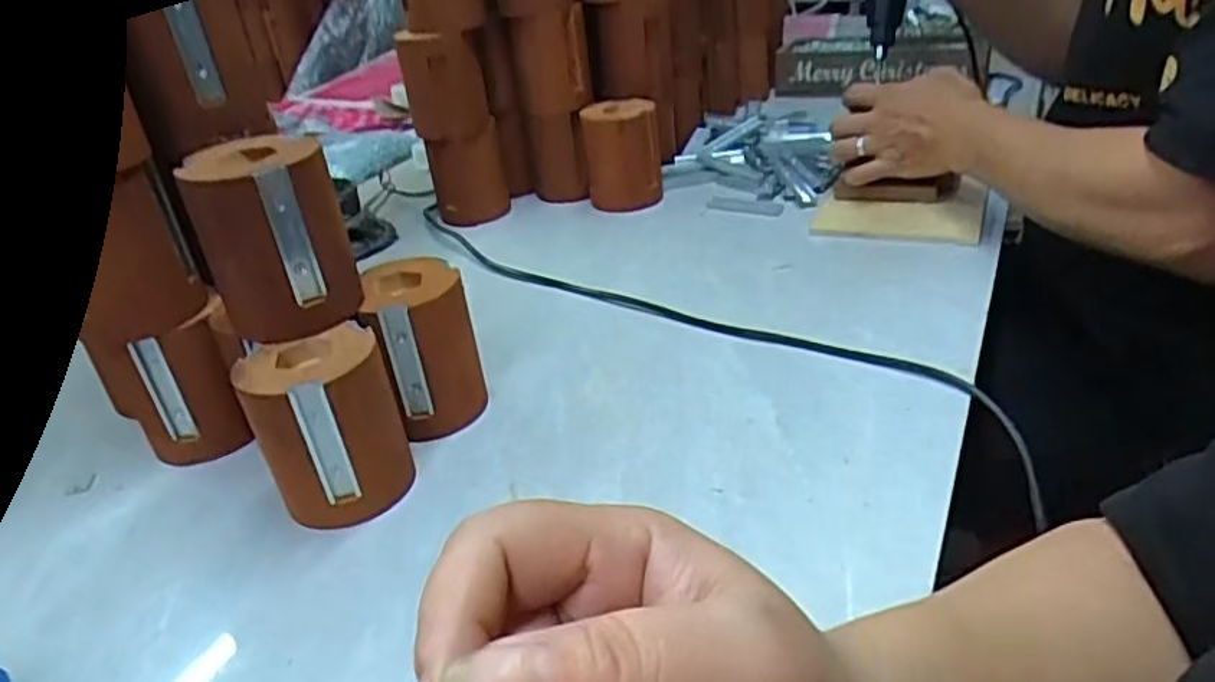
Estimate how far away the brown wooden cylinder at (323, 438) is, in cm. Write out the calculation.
Opposite edges: (297, 339), (357, 524)
True size ≈ 11.6 cm
Apparent size = √((357 - 297)² + (524 - 339)²) = 194 px
Focal length ≈ 810 px
Distance from the camera = focal length · true size / apparent size = 810 · 11.6 / 194 = 48.4 cm
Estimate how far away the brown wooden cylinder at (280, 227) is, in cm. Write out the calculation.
Opposite edges: (240, 138), (302, 339)
True size ≈ 12.4 cm
Apparent size = √((302 - 240)² + (339 - 138)²) = 210 px
Distance from the camera = focal length · true size / apparent size = 810 · 12.4 / 210 = 47.8 cm
